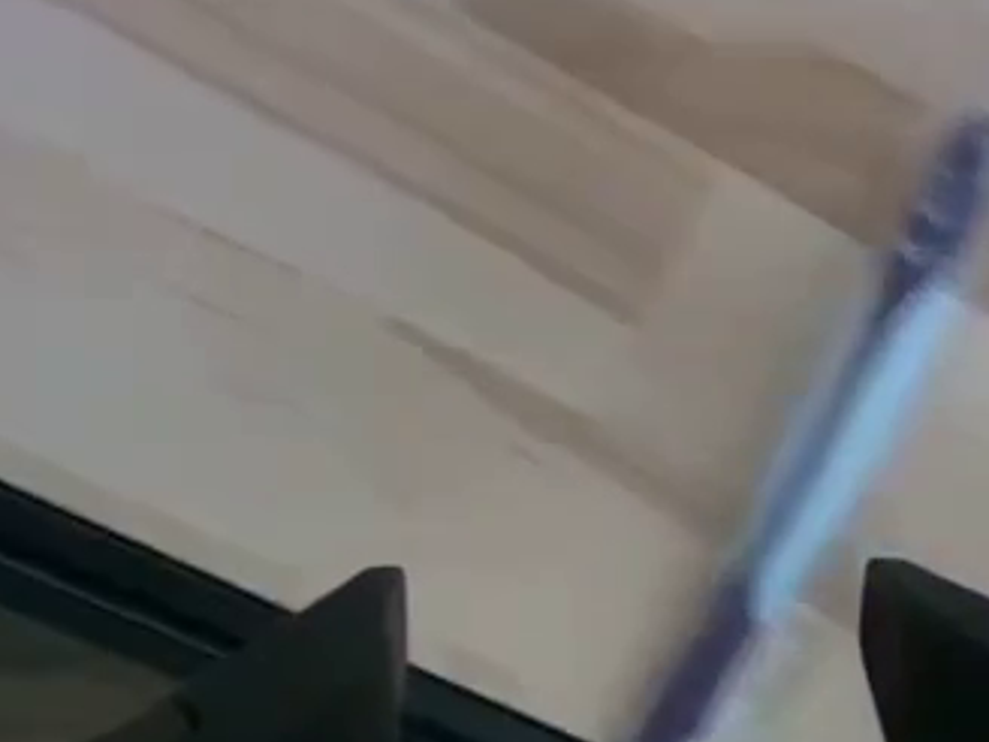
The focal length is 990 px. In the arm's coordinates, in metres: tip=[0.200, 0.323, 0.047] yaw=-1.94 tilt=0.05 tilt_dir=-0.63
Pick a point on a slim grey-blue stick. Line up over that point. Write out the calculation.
Slim grey-blue stick: pixel (854, 438)
Going straight down, the gripper lands at: (622, 455)
Error right in the image ≈ 0.036 m
Error up in the image ≈ 0.006 m
Image right, in the arm's axes = (cos(yaw), sin(yaw)) = (cos(-1.94), sin(-1.94)) = (-0.361, -0.933)
Image up, in the arm's axes = (-sin(yaw), cos(yaw)) = (0.933, -0.361)
Move = error right × image right + error up × image up = 0.036 × (-0.361, -0.933) + 0.006 × (0.933, -0.361) = (-0.007, -0.036) m
New position = tip + move = (0.200, 0.323) + (-0.007, -0.036) = (0.193, 0.287) m
Length of the move = √((-0.007)² + (-0.036)²) = 0.037 m
Lined up to begin with (within 0.02 m)? 0.037 ≥ 0.02, so no
